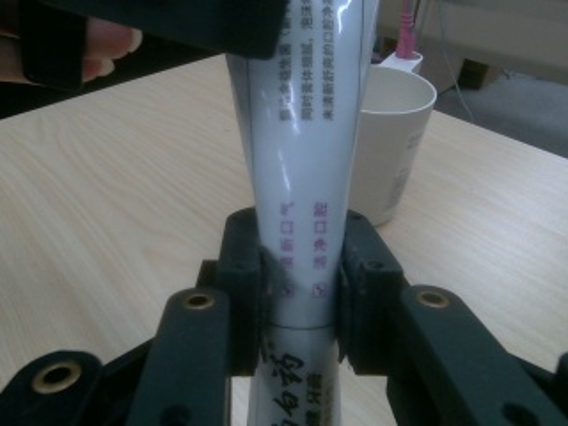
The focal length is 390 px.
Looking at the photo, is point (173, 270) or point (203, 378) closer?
point (203, 378)

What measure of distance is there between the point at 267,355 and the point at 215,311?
2.9cm

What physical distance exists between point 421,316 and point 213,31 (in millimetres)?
60

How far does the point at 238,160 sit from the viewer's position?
356 millimetres

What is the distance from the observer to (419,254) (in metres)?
0.277

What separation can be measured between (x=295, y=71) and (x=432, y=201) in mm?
279

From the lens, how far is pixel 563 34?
1.276m

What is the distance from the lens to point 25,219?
28.4 cm

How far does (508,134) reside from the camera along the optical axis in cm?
175.4

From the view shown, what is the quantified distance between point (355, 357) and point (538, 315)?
0.218 metres

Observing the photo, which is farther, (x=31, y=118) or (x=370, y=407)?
(x=31, y=118)

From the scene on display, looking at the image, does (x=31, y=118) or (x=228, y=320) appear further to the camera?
(x=31, y=118)

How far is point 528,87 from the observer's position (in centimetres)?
213.1

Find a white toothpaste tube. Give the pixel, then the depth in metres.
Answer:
(300,160), 0.076 metres

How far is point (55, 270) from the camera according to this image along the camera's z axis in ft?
0.819

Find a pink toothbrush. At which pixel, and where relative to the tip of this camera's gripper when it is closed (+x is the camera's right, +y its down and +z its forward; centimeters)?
[407,27], offset (8.5, -13.7, 16.4)

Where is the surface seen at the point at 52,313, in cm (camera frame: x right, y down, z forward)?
(-14.1, 6.1, 22.5)

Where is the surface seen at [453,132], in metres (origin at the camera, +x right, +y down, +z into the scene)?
(0.177, -0.085, 0.415)

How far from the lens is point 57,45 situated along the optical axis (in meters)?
0.128
